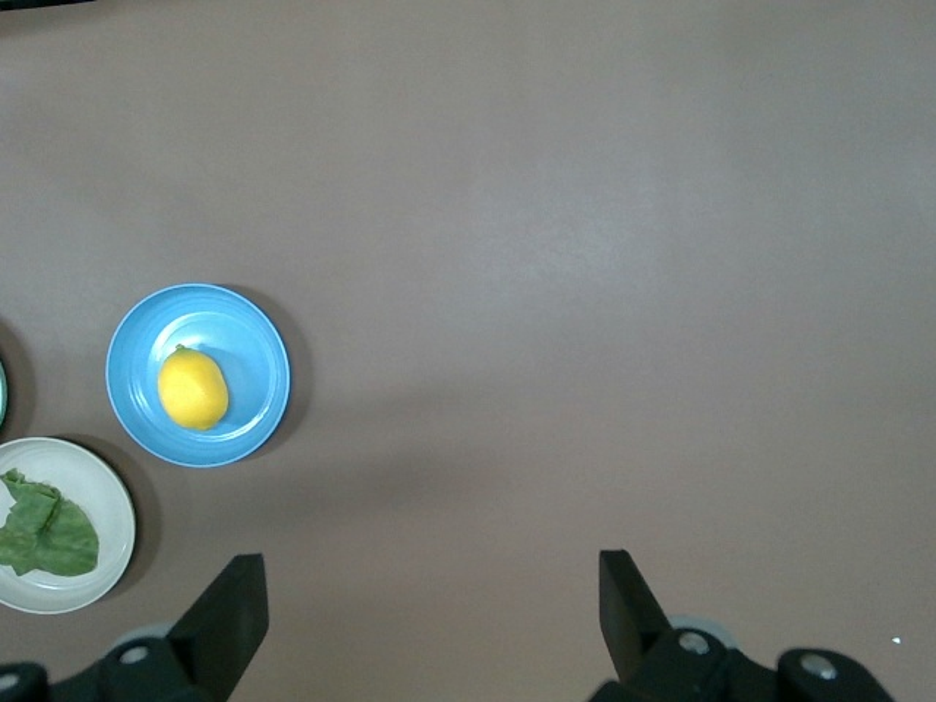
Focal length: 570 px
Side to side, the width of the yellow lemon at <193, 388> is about 0.078 metres.
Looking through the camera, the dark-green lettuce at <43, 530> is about 0.627 metres away.
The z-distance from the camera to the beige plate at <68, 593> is 0.635 metres.
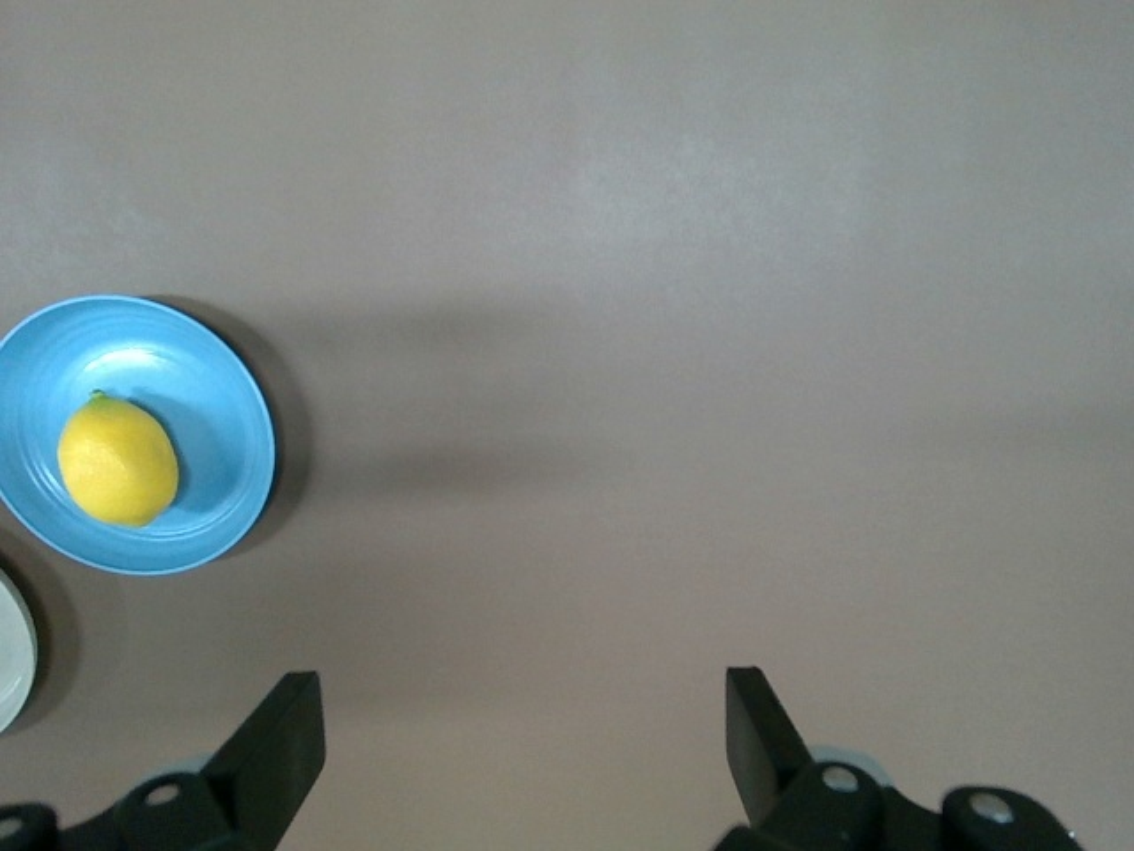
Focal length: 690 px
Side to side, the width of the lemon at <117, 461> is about 0.081 metres.
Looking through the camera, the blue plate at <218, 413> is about 0.480 metres away.
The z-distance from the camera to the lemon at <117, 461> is 0.432 metres.
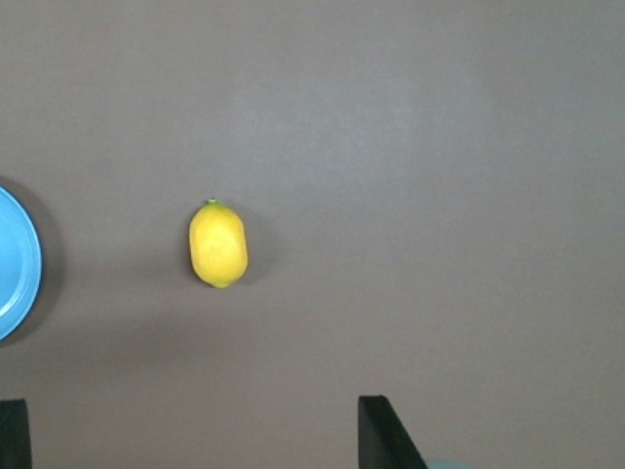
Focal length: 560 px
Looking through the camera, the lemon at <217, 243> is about 0.563 metres away.
